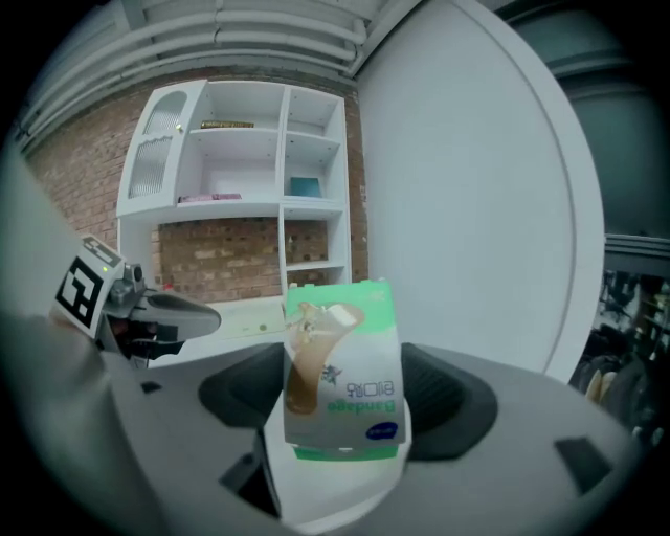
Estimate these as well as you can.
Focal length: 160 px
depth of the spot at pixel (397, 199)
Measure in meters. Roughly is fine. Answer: Its depth is about 0.80 meters.
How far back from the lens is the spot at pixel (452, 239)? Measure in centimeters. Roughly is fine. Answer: About 55 centimeters.
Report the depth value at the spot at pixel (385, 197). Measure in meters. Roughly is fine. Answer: 0.89 meters or so.
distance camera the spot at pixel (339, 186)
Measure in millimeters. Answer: That's 702 millimeters.
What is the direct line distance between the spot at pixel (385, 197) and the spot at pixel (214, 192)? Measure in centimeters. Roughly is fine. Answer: I get 95 centimeters.
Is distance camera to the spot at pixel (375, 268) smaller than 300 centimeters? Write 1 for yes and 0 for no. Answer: 1
